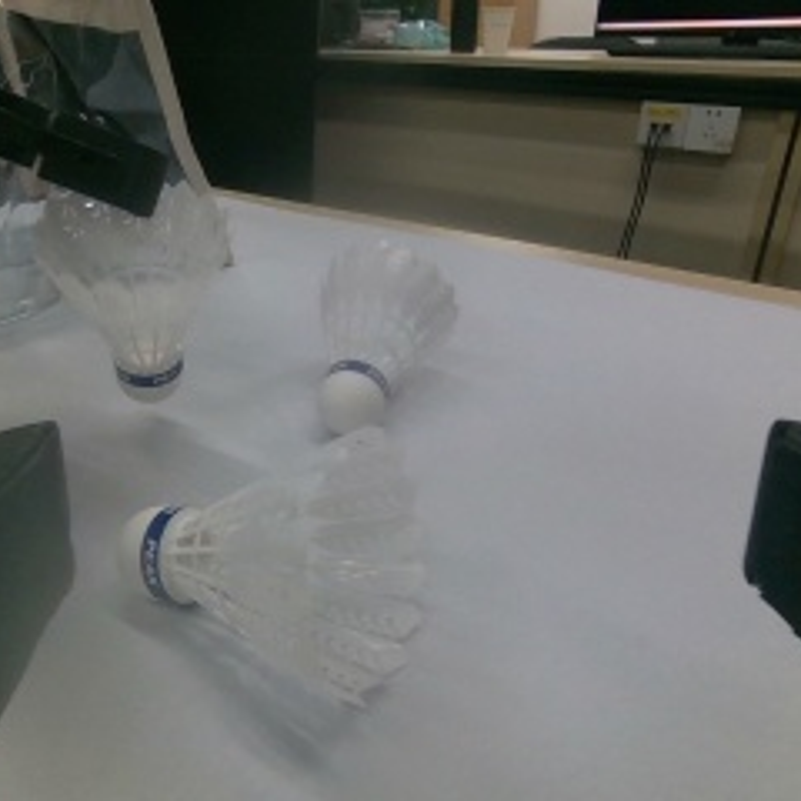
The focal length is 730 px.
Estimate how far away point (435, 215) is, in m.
1.70
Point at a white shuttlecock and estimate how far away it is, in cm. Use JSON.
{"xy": [385, 298], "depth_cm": 29.3}
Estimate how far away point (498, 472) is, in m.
0.26
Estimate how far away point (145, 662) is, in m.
0.18
